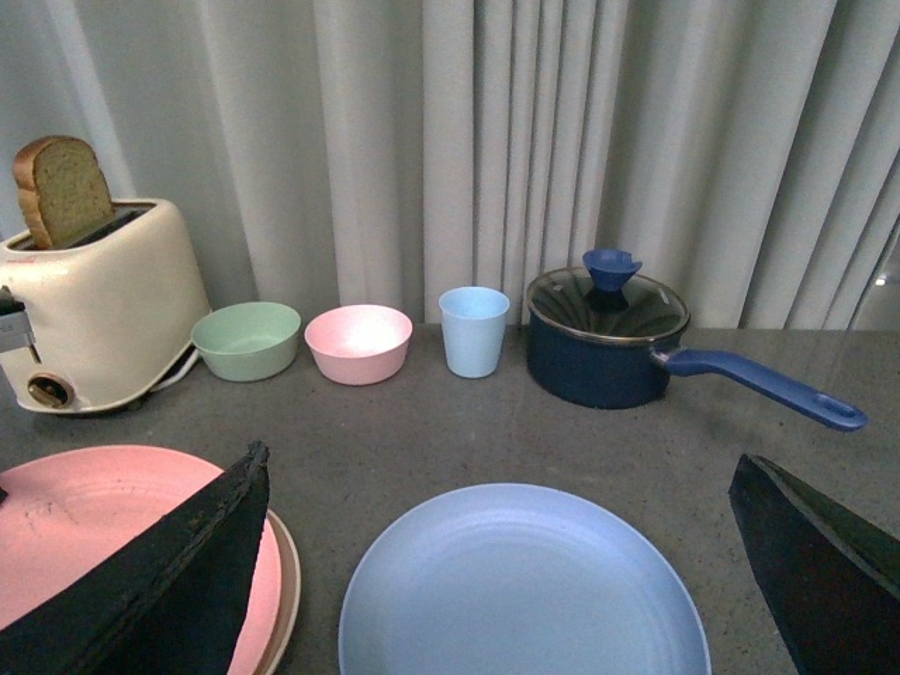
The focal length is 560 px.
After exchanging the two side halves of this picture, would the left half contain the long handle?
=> Yes.
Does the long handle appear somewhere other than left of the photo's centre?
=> Yes.
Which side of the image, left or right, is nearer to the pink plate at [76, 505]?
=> Left.
